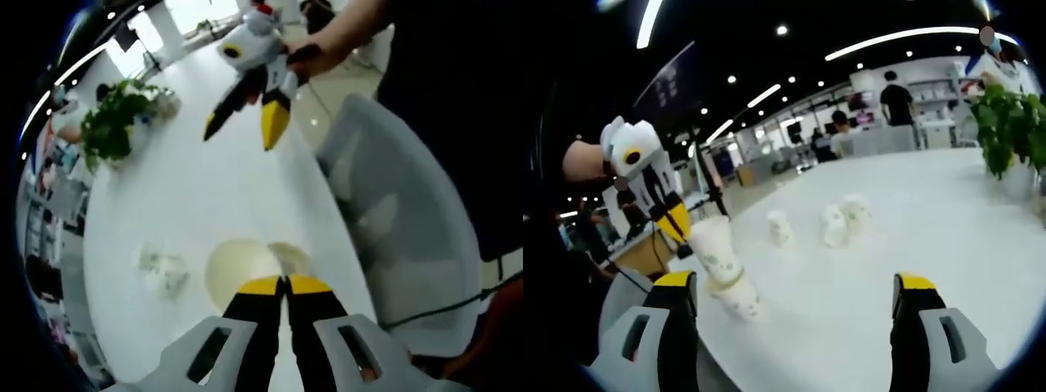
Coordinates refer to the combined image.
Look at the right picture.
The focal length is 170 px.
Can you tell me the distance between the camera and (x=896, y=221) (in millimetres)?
356

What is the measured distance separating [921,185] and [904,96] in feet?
6.723

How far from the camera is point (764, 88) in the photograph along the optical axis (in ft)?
13.212

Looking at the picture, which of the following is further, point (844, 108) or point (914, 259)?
point (844, 108)

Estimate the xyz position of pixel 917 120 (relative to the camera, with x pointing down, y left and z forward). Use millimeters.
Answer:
(-1114, -1759, 1805)

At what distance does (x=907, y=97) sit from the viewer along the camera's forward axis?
64.25 inches

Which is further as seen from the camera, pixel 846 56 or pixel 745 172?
pixel 745 172

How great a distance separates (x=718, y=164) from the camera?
16.309ft

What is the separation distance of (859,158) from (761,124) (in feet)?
15.226

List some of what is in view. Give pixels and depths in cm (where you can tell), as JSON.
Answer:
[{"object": "background people", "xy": [897, 98], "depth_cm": 172.1}, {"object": "loose cups", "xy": [834, 225], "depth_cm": 35.2}, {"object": "potted plant", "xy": [1013, 131]}, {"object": "white table", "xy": [948, 236]}]

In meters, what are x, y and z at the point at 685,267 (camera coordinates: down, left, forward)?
(0.229, 0.358, 0.464)

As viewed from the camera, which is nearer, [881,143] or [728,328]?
[728,328]

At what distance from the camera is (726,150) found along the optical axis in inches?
192.93

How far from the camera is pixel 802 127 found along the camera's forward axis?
5040 mm

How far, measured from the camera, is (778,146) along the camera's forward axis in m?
5.169

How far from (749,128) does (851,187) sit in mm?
5124

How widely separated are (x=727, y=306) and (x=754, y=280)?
124 mm

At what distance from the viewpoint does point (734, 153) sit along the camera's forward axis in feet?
16.307
